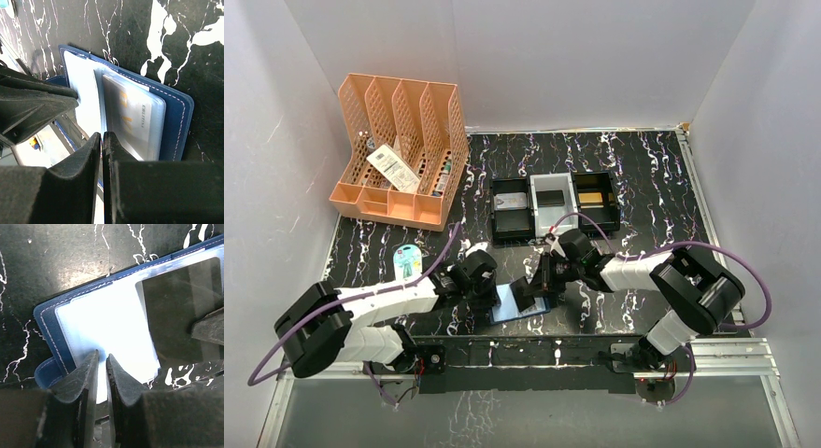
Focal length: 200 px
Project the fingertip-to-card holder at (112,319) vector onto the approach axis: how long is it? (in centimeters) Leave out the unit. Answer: 1.8
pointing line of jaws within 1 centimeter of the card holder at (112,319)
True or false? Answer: False.
